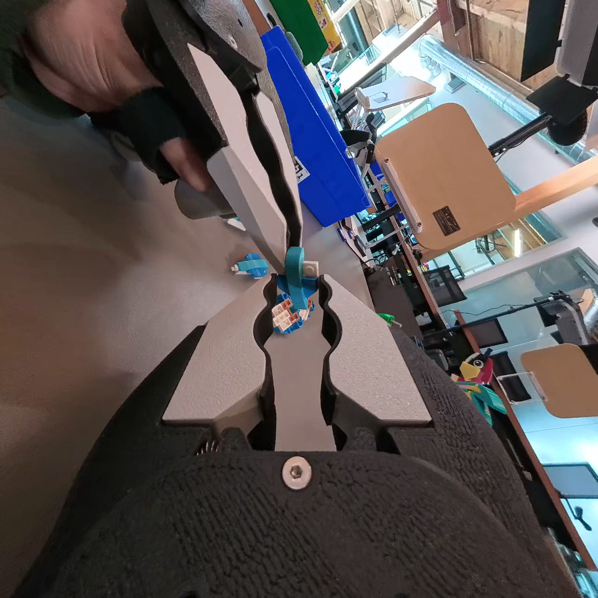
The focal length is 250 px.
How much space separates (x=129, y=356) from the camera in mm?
131

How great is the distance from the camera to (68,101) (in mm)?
139

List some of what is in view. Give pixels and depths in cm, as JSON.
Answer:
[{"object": "black fingerless glove", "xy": [152, 129], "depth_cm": 11.4}]

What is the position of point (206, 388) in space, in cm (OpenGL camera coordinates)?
(-2.6, -2.6, -7.2)

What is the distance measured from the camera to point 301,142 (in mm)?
390

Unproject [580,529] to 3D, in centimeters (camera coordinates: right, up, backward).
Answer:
(261.4, -214.2, -233.3)

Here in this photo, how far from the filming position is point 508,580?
0.038 m

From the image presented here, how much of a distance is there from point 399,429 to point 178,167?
5.70 inches

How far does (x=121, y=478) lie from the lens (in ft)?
0.174

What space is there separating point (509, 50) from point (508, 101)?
1915 millimetres

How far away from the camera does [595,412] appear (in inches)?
45.85

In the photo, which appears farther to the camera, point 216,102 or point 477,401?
point 477,401

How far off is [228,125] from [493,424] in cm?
178.9

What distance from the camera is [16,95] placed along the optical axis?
0.132 m

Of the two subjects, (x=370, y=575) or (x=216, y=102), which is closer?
(x=370, y=575)

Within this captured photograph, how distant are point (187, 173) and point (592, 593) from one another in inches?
169.93

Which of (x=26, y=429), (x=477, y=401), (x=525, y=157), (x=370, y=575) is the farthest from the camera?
(x=525, y=157)

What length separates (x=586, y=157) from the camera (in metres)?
2.654
